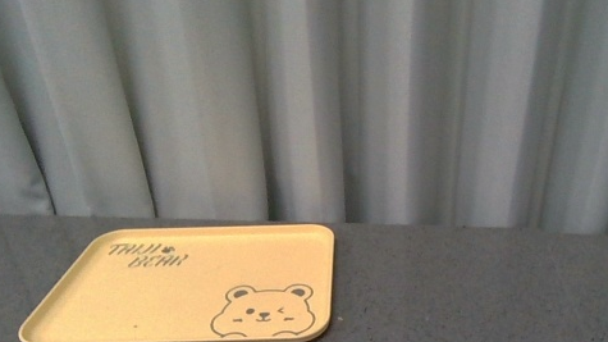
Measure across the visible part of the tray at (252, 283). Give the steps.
Actual size ≈ 31.7 cm
Edge pixels: (50, 291), (330, 283)
Apparent size = √((330 − 50)² + (291 − 283)²) = 280 px
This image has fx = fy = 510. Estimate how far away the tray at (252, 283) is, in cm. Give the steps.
Depth = focal length × actual size ÷ apparent size = 510 × 31.7 ÷ 280 = 57.7 cm
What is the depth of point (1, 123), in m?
0.67
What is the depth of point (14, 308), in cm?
56.1
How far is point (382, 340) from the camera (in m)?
0.51
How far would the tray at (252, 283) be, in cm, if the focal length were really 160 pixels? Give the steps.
Depth = focal length × actual size ÷ apparent size = 160 × 31.7 ÷ 280 = 18.1 cm
